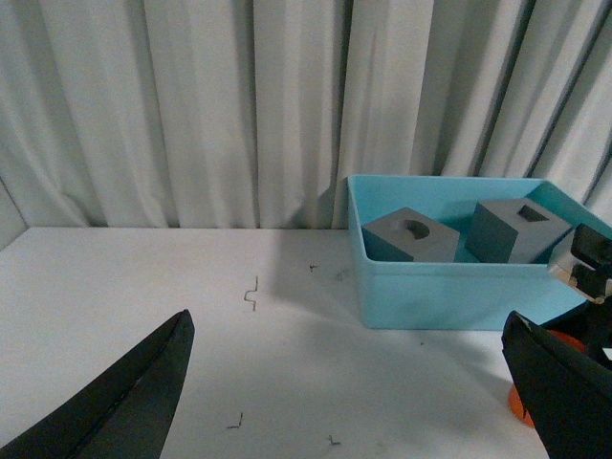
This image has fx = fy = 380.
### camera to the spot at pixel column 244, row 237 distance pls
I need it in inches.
24.5 in

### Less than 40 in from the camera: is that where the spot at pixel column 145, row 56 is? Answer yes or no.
yes

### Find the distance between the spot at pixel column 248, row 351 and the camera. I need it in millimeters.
425 mm

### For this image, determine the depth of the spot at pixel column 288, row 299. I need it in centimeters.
49.9 cm

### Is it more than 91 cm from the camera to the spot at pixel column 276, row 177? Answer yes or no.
no

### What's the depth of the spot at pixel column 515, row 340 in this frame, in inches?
3.8 in

